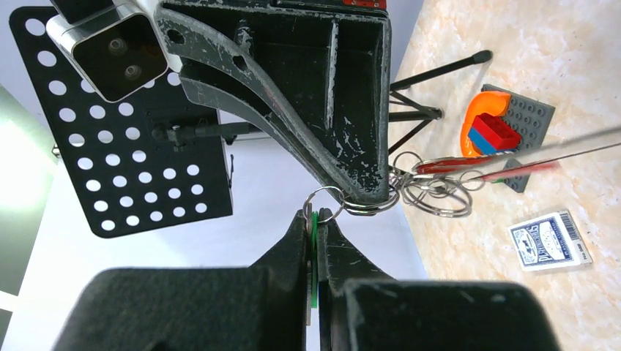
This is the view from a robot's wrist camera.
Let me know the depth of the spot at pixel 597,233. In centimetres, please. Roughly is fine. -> 36 cm
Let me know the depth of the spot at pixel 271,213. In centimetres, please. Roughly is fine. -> 87 cm
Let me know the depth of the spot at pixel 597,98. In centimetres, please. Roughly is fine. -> 35 cm
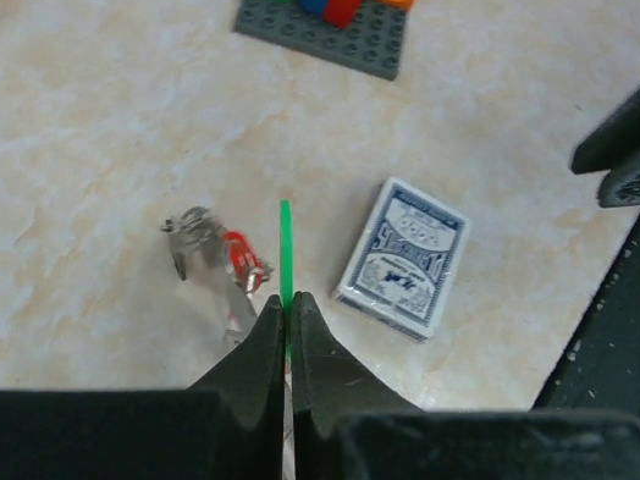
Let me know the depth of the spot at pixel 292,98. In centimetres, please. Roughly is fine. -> 38 cm
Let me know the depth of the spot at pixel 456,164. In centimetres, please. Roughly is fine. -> 39 cm
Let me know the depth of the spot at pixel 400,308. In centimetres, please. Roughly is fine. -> 32 cm
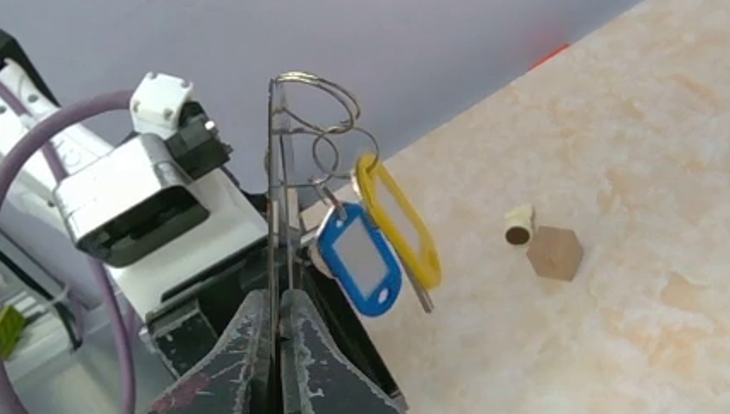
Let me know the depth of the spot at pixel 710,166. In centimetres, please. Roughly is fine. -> 62 cm
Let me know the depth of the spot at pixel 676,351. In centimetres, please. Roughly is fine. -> 53 cm
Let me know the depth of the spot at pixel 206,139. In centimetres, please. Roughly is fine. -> 25 cm
